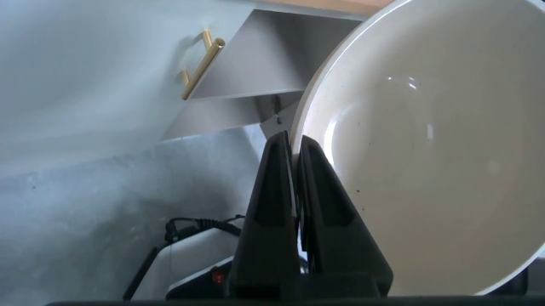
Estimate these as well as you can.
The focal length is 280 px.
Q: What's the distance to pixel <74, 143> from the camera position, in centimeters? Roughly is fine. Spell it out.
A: forty-six centimetres
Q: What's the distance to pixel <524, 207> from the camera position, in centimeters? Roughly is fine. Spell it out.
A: fourteen centimetres
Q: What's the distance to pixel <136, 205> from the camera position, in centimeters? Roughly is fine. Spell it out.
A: eighty-five centimetres
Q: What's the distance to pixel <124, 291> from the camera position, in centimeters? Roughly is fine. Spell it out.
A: eighty-two centimetres
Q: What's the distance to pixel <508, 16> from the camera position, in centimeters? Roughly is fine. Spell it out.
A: twelve centimetres
